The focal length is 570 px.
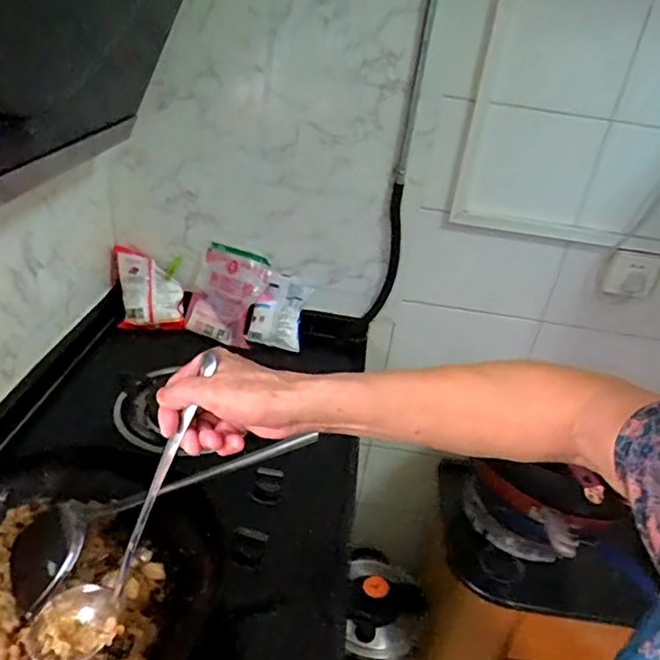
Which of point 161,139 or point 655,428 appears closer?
point 655,428

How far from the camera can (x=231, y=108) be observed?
4.001 feet

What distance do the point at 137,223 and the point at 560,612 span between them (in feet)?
3.95

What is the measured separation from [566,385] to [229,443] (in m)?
0.27

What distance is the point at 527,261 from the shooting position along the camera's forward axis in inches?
49.41

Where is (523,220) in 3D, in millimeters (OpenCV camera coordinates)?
(410, -233, 1217)

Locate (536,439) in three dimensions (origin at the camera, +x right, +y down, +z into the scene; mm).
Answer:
(158, 84, 438)

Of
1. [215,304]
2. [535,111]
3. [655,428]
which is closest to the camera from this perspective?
[655,428]

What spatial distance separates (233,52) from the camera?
1192 mm

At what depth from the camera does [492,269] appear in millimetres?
1272

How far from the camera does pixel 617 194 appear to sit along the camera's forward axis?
3.815 feet

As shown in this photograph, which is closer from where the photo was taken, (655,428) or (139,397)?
(655,428)

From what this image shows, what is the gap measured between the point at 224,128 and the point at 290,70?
186mm

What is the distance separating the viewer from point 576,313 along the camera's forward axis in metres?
1.29

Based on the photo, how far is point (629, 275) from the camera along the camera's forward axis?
1220 mm

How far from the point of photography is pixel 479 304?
1309mm

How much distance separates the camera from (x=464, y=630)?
1.31 meters

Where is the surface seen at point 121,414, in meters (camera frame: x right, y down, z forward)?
(-0.357, 0.146, 0.984)

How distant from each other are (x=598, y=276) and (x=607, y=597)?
645mm

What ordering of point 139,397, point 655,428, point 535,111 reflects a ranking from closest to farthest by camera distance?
point 655,428
point 139,397
point 535,111

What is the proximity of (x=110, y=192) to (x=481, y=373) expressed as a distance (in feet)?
3.46

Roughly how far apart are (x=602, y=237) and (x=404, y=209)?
42.1cm
